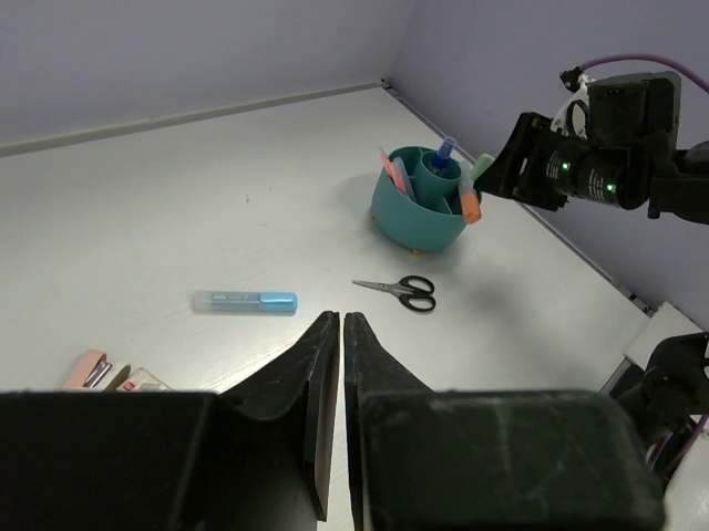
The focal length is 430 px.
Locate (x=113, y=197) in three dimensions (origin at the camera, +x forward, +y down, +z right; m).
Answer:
(0.552, -0.096, -0.314)

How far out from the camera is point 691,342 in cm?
47.9

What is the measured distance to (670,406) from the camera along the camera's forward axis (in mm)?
465

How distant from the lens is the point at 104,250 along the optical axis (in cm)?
50.0

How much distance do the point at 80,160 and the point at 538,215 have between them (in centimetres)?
76.4

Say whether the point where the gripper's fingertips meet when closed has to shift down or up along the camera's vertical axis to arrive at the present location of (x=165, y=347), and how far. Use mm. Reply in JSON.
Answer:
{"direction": "down", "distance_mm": 63}

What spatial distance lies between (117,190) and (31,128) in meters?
0.161

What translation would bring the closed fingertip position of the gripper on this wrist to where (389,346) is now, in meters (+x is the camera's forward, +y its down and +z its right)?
(0.380, 0.075, 0.045)

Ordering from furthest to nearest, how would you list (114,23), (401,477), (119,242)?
(114,23) → (119,242) → (401,477)

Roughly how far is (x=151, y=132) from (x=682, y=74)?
77.8cm

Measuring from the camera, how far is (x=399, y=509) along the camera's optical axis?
30mm

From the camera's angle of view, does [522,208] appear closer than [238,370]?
No

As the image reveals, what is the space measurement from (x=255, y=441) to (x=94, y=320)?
479mm

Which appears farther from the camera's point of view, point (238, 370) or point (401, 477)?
point (238, 370)

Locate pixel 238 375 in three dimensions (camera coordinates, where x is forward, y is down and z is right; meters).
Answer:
(0.454, 0.109, -0.125)

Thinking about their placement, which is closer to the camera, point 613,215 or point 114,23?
point 114,23

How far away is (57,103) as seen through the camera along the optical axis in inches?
23.01

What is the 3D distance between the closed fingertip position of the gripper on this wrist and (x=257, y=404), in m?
0.080

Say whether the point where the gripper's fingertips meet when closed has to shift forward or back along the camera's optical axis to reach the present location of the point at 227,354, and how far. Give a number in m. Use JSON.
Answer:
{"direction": "forward", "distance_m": 0.315}

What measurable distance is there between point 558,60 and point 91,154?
74.3 cm

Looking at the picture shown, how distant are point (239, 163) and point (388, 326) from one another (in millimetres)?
341

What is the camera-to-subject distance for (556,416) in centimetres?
3.3

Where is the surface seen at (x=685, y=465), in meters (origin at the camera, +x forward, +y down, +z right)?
(0.553, 0.249, 0.422)

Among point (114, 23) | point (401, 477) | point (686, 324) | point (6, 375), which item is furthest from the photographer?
point (686, 324)

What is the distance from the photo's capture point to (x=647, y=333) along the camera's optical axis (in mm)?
675

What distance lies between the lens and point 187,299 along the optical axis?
492 mm

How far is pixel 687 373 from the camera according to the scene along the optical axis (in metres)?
0.452
